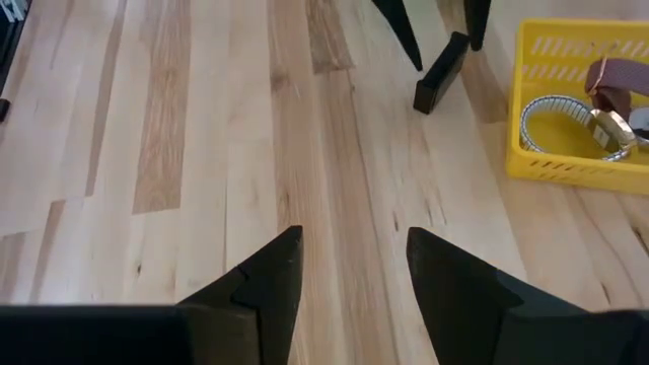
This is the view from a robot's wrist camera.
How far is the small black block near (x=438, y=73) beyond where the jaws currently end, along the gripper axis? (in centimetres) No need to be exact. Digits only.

18

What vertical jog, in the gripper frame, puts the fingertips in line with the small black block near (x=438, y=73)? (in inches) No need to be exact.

up by 2

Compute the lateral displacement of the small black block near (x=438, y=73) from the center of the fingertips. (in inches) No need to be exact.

right by 3

